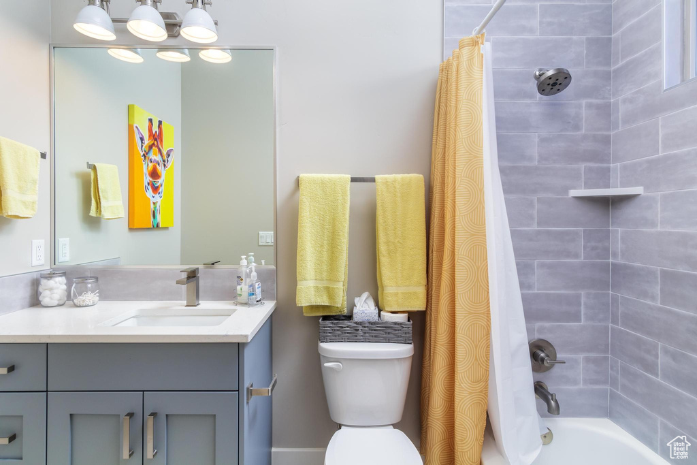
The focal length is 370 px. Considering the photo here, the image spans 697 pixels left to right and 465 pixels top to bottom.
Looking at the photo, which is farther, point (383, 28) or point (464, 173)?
point (383, 28)

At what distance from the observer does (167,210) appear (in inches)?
64.4

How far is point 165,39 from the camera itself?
162 cm

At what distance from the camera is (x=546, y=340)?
165 cm

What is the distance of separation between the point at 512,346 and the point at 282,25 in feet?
5.35

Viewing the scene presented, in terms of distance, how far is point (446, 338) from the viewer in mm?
1397

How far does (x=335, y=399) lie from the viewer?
57.8 inches

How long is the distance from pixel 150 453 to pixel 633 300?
186 centimetres

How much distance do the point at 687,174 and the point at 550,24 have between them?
86cm

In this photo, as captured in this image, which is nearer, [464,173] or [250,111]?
[464,173]

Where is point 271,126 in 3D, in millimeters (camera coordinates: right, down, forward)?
(-342, -471, 1637)

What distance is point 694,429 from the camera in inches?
48.2

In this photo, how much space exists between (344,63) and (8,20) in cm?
131

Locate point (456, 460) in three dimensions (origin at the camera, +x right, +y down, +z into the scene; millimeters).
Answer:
(394, 833, 1341)

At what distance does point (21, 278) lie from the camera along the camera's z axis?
1.45 m

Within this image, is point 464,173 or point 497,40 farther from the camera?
point 497,40

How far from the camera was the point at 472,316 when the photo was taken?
1.31 metres

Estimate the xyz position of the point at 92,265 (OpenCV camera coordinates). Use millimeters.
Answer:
(-1138, 148, 1633)

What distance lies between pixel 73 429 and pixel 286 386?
78cm

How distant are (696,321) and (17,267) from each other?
8.11ft

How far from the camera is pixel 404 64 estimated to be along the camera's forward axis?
165 cm
